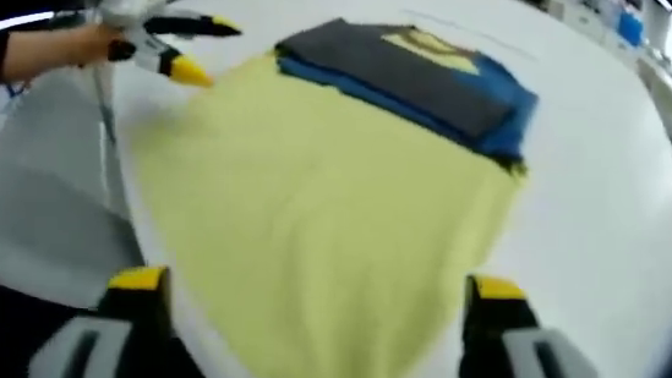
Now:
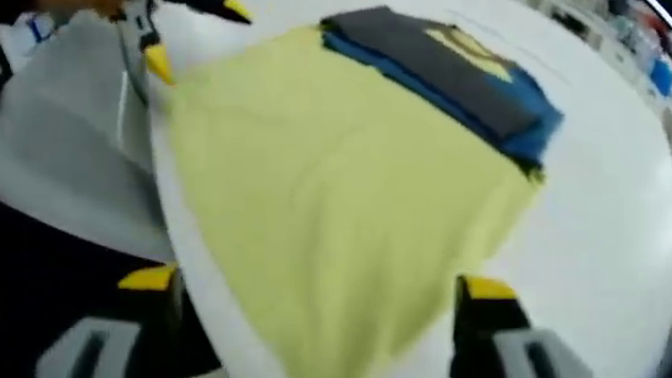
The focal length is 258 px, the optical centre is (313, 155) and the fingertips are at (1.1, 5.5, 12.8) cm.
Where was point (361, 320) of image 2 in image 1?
[354, 350]
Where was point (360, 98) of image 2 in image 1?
[322, 123]
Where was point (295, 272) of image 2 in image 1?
[281, 313]
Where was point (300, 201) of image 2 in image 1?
[275, 240]
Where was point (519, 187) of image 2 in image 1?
[501, 185]
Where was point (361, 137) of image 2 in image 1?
[327, 166]
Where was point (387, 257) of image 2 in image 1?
[372, 283]
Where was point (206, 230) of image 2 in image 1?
[189, 282]
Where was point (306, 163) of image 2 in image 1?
[275, 201]
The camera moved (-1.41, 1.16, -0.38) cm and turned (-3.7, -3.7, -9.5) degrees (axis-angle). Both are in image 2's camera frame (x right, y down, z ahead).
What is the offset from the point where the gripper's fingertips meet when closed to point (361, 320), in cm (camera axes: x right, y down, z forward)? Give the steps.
Match in image 1: (354, 350)
Lens distortion: too large to triangulate
Depth by eye ≈ 12.0 cm
Right of the camera ≈ 2.7 cm
Down from the camera ≈ 9.2 cm
Offset = (right, down, depth) − fingertips = (2.7, 9.2, 12.0) − (1.1, 5.5, 12.8) = (1.6, 3.7, -0.8) cm
If I closed now, would that point be between the fingertips? no
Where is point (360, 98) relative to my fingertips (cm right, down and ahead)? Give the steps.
Match in image 1: (322, 123)
Lens distortion: too large to triangulate
Depth by eye ≈ 24.0 cm
Right of the camera ≈ 4.5 cm
Down from the camera ≈ -5.5 cm
Offset = (right, down, depth) − fingertips = (4.5, -5.5, 24.0) − (1.1, 5.5, 12.8) = (3.4, -11.0, 11.2) cm
If I closed now, would that point be between the fingertips? no
